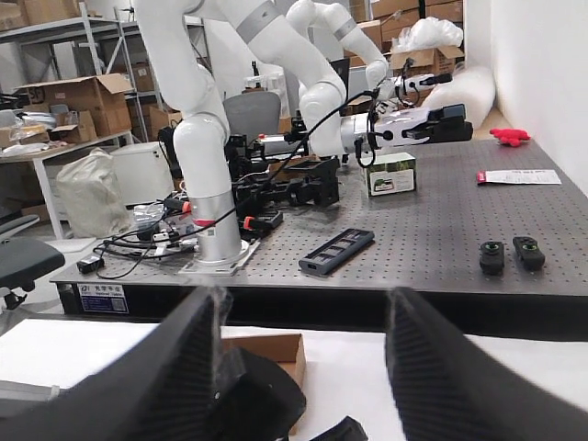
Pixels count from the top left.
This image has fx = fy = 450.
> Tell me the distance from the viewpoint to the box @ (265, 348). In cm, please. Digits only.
71.5
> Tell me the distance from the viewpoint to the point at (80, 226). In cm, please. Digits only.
332.1
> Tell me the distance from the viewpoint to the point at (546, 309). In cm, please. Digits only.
72.5
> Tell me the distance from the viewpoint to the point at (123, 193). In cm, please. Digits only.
366.5
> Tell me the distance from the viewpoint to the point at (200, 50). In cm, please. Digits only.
608.6
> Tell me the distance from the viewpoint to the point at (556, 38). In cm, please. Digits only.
131.3
